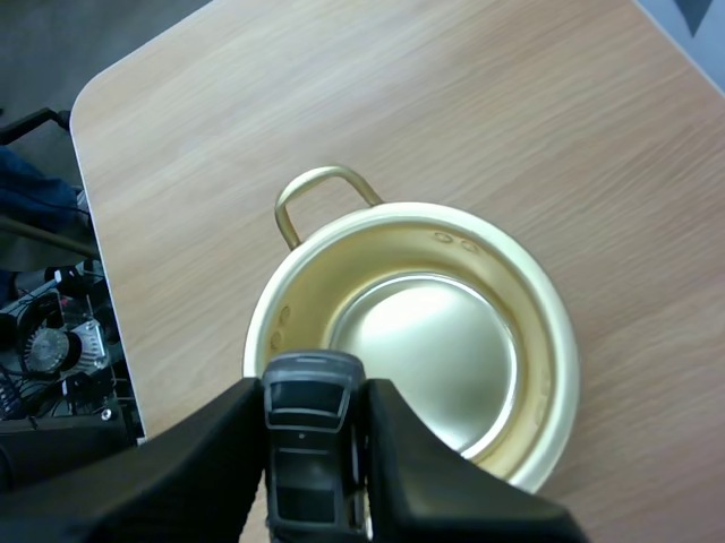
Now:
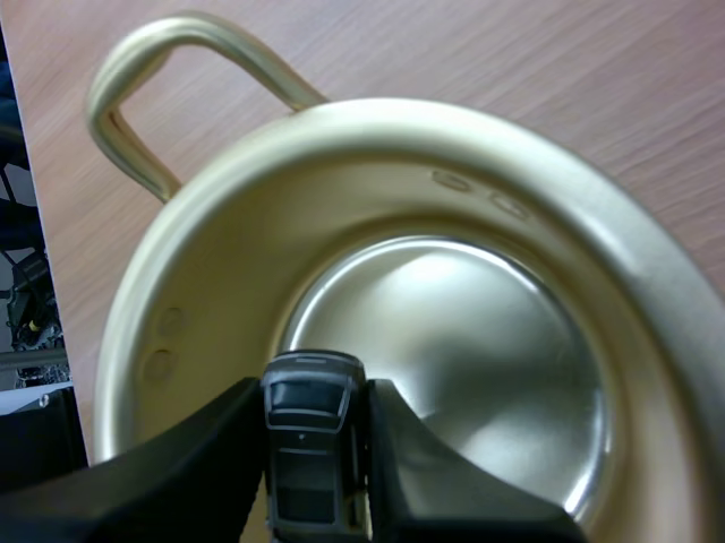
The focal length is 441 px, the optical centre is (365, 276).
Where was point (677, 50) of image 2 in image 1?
[536, 187]
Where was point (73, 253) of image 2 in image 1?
[139, 297]
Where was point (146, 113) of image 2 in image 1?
[213, 199]
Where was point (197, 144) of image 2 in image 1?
[257, 221]
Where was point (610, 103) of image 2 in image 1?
[509, 209]
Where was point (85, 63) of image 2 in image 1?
[158, 163]
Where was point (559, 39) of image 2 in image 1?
[482, 176]
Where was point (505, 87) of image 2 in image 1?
[457, 198]
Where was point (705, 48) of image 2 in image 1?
[547, 187]
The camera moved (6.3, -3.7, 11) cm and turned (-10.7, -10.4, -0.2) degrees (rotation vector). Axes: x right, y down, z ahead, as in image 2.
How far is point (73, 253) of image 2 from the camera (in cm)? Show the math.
Same point in image 1: (139, 297)
Lens distortion: small
With the camera's turn undone = (139, 297) rotated by (10.7, 10.4, 0.2) degrees = (231, 215)
Shift in x = 231 − 73 = 158 px
Pixels from centre = 231 − 365 = -134 px
Depth = (focal length × move right − pixels from centre × move ahead) ÷ shift = (441 × 6.3 − (-134) × 11) ÷ 158 = (2778.3 − (-1474)) ÷ 158 = 4252.3 ÷ 158 = 26.9 cm
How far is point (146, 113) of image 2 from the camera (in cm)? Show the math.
Same point in image 1: (213, 199)
Lens distortion: small
With the camera's turn undone = (213, 199) rotated by (10.7, 10.4, 0.2) degrees = (293, 115)
Shift in x = 293 − 146 = 147 px
Pixels from centre = 293 − 365 = -72 px
Depth = (focal length × move right − pixels from centre × move ahead) ÷ shift = (441 × 6.3 − (-72) × 11) ÷ 147 = (2778.3 − (-792)) ÷ 147 = 3570.3 ÷ 147 = 24.3 cm
